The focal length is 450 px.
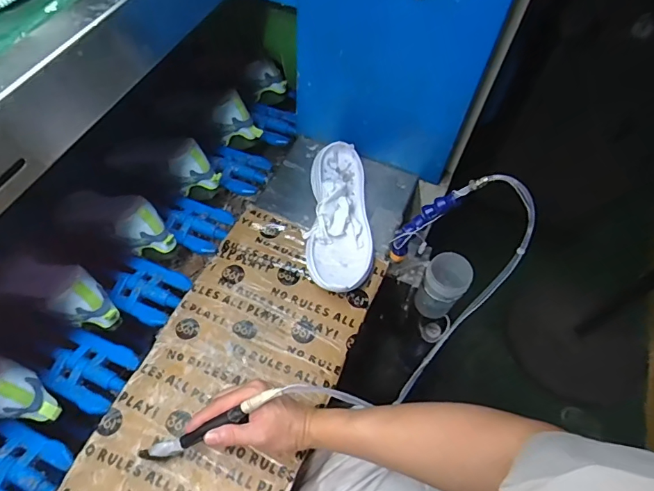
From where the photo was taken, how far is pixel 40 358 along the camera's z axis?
62.9 cm

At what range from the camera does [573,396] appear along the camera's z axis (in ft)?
5.381

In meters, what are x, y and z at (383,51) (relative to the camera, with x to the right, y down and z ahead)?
(0.084, -0.288, 0.678)

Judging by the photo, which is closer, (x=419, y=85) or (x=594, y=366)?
(x=419, y=85)

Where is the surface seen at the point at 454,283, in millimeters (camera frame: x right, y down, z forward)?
(231, 69, 841)

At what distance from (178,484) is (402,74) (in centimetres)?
63.6

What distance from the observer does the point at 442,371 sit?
1.396 m

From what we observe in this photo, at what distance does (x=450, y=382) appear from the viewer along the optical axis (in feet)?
4.575

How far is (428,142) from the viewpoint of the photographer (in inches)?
30.45

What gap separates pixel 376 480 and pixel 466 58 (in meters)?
0.562

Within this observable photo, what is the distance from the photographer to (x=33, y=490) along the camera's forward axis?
537 mm

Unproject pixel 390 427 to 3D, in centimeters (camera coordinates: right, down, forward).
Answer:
(6.6, 19.1, 48.2)

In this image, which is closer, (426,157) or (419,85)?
(419,85)

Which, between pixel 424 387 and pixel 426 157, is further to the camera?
pixel 424 387

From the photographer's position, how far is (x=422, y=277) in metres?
0.780

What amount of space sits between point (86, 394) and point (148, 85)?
523 millimetres

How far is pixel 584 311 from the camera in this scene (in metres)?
1.508

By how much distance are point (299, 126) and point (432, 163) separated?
0.821 ft

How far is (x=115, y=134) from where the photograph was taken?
808mm

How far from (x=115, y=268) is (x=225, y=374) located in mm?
269

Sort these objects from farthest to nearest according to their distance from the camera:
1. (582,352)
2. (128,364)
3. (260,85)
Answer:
(582,352)
(260,85)
(128,364)

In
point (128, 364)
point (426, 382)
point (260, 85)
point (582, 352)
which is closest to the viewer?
point (128, 364)

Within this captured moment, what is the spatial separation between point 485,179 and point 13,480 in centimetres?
70.0
